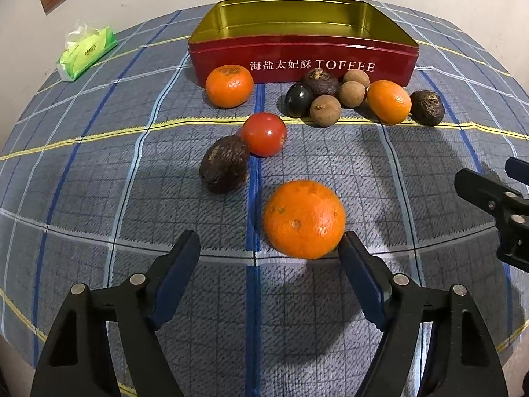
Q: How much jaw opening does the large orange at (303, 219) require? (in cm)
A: 4.1 cm
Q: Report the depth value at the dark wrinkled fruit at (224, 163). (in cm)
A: Its depth is about 13.1 cm.
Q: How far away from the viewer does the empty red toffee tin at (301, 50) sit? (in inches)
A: It's 6.9 in away.
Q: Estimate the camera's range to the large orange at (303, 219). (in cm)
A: Roughly 10.2 cm.
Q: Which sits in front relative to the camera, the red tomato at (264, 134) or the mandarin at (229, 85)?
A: That would be the red tomato.
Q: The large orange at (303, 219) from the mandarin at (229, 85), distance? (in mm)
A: roughly 123 mm
